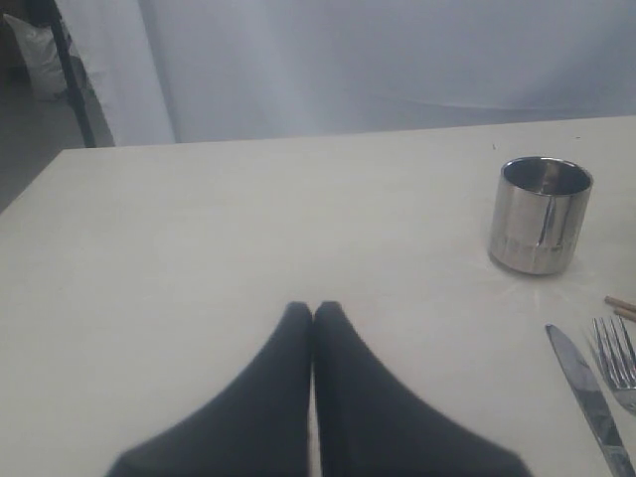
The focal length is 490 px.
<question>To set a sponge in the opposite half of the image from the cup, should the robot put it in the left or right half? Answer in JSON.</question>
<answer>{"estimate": "left"}</answer>
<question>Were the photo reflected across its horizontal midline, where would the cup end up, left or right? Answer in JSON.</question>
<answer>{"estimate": "right"}</answer>
